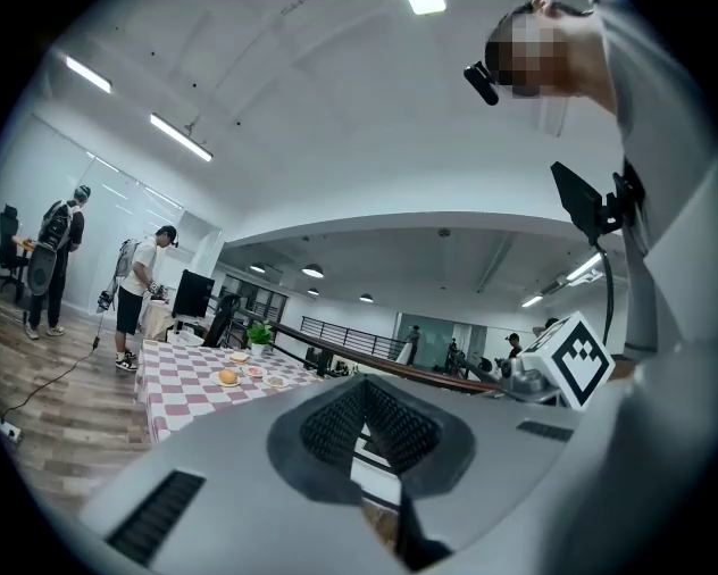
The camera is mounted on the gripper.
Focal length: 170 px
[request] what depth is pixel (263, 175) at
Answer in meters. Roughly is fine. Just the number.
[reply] 3.0
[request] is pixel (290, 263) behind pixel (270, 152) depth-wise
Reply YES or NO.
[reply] YES
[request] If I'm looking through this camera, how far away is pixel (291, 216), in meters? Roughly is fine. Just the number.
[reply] 2.1
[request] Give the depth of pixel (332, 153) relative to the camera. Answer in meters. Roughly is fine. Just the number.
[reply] 2.3
